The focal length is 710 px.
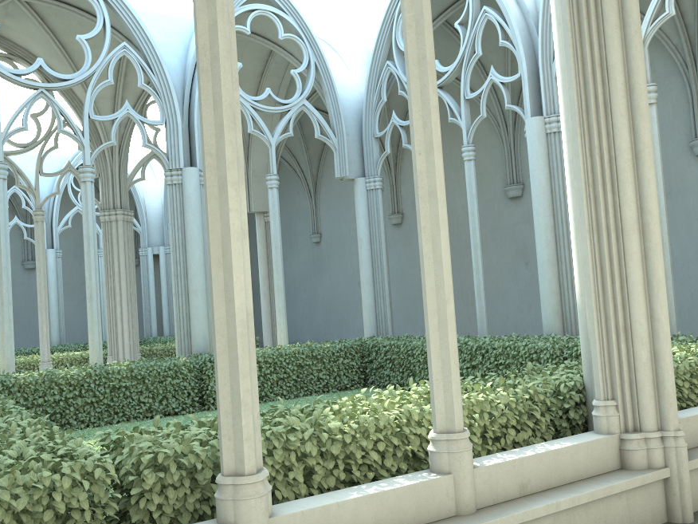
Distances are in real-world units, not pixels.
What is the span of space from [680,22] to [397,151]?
29.3ft

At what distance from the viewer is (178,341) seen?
11851 mm

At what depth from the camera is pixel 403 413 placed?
436 cm

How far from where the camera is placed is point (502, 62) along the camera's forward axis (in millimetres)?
15836

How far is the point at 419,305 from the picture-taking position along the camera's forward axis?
19.7 metres

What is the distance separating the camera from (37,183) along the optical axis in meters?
15.2

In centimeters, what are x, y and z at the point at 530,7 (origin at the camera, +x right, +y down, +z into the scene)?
(277, -388, 1086)

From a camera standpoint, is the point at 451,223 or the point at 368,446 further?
the point at 451,223

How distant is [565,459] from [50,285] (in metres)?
21.5

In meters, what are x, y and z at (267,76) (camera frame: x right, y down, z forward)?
(-1.95, -4.43, 16.88)

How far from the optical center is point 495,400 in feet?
15.5

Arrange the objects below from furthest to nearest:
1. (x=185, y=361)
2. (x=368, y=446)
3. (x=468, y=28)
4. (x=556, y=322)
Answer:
(x=468, y=28) → (x=185, y=361) → (x=556, y=322) → (x=368, y=446)

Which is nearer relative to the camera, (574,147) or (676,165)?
(574,147)

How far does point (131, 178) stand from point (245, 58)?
3.83 meters

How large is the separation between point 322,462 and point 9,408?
340 cm

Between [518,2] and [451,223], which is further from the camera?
[451,223]

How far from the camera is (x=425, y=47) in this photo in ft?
13.4

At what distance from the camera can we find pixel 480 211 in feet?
57.7

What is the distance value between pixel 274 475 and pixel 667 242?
269 inches

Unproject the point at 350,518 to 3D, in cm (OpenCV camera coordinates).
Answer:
(1, 128, 352)

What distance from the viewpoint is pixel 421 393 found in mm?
5158

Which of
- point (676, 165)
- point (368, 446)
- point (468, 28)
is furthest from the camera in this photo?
point (676, 165)

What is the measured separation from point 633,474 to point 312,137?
774 inches
